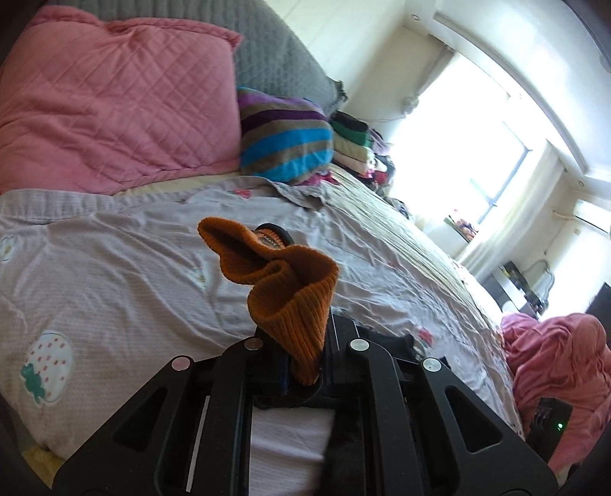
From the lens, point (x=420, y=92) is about 215 centimetres away.
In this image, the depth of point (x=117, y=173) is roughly 29 centimetres.
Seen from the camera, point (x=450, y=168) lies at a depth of 246 centimetres.
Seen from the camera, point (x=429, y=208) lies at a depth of 267 centimetres.
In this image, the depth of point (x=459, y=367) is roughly 46 centimetres.
